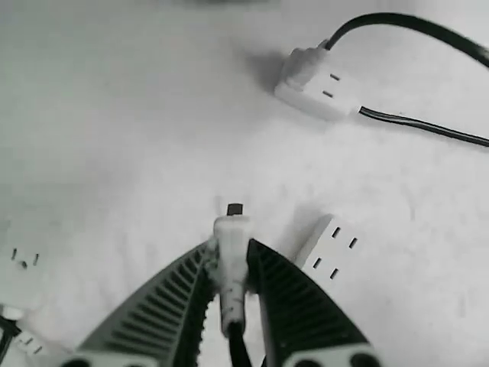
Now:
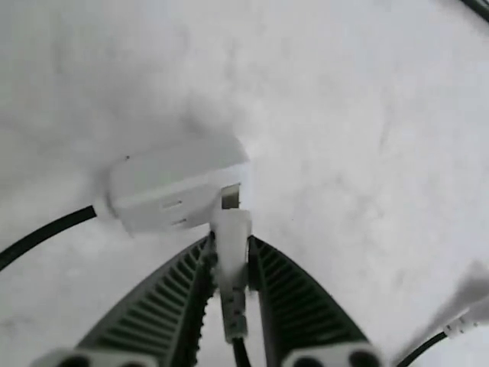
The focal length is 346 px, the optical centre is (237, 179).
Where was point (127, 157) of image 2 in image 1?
hidden
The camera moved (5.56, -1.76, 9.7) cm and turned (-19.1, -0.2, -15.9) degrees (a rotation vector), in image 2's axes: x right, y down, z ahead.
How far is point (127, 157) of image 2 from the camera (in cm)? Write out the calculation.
Same point in image 1: hidden, so can't triangulate
Estimated depth ≈ 13.0 cm
